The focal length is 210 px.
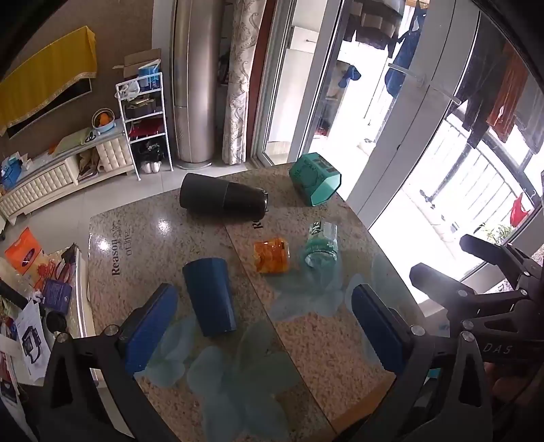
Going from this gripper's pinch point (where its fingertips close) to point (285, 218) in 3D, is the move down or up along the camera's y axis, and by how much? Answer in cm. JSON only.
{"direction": "up", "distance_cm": 5.3}

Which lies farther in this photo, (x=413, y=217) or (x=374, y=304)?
(x=413, y=217)

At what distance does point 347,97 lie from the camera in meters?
1.554

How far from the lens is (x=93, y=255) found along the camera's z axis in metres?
0.337

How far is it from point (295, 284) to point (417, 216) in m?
2.099

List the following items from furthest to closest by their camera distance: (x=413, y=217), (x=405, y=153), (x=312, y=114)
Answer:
(x=413, y=217) > (x=312, y=114) > (x=405, y=153)

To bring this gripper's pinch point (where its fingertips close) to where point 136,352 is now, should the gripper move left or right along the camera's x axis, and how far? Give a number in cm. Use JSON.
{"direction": "left", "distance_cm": 5.5}

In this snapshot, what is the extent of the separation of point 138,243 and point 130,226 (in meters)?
0.056

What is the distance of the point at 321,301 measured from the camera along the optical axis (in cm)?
37.0

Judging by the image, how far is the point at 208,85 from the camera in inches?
47.84

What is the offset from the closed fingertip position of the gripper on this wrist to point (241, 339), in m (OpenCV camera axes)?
(-0.044, 0.154, 0.178)

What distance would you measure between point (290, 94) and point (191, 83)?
800mm

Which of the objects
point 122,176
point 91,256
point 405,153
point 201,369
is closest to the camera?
point 201,369

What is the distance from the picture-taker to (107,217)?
1.310 ft

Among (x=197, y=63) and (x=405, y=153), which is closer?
(x=405, y=153)

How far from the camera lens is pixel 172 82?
3.681 feet

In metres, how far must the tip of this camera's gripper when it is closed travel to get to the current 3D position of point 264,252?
0.220

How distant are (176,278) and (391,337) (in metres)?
0.364

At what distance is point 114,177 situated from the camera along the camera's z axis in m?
1.470

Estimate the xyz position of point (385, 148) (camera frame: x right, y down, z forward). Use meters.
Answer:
(0.447, -0.295, 0.661)

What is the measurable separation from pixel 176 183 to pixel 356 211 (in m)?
1.329

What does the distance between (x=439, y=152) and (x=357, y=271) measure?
7.471 feet

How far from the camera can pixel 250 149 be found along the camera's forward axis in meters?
1.774

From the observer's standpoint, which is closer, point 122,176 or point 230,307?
point 230,307

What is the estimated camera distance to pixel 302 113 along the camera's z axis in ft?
3.410

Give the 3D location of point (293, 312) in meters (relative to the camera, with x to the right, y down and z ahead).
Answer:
(0.046, 0.156, 0.350)

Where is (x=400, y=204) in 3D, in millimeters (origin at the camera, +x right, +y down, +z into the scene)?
(1380, -223, 1851)
